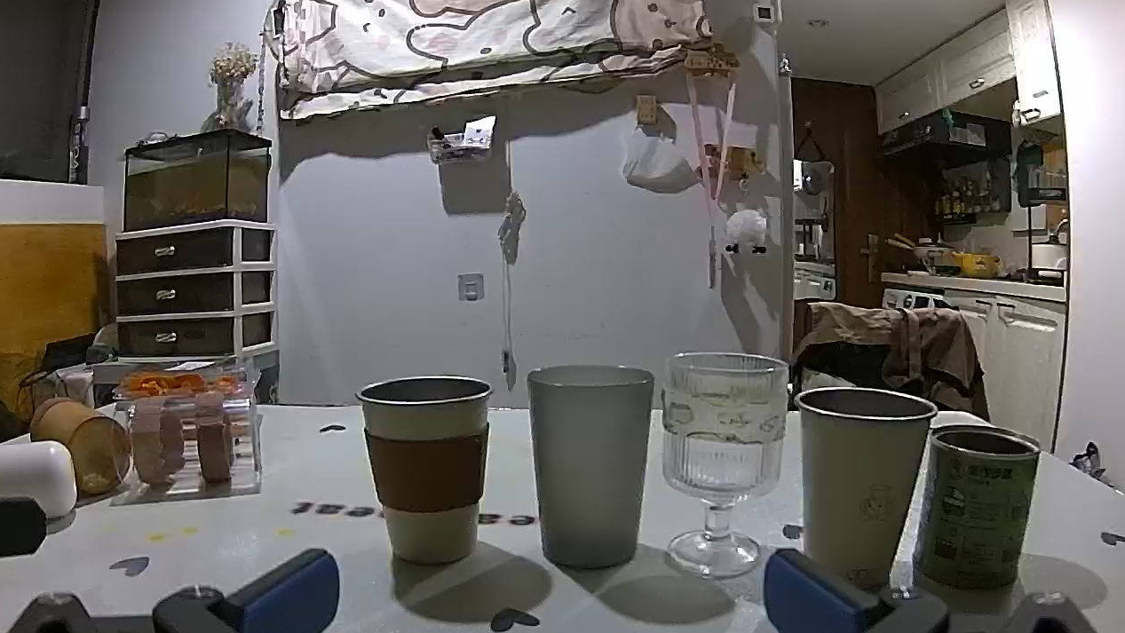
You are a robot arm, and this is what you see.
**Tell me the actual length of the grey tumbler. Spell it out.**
Five inches

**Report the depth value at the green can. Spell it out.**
Twelve inches

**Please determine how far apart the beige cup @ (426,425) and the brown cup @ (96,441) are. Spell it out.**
Thirteen inches

